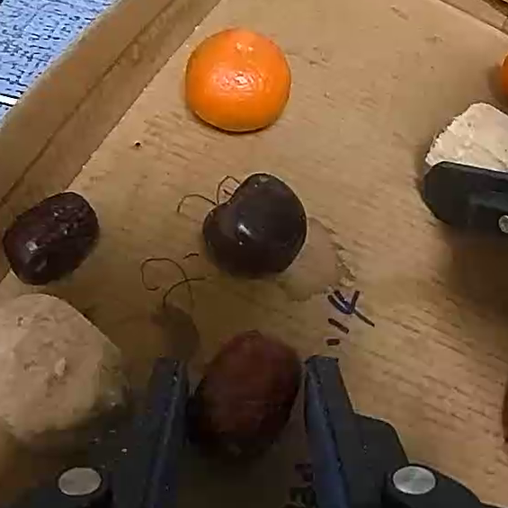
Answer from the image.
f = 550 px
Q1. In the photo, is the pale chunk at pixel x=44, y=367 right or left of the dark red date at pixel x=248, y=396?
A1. Left

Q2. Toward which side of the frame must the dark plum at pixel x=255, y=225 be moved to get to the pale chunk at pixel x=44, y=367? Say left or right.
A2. Left

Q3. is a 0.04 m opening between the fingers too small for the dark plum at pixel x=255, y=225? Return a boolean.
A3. False

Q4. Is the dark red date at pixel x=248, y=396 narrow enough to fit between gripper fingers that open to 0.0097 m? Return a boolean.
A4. False

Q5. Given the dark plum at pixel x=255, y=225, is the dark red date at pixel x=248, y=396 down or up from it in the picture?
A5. Down

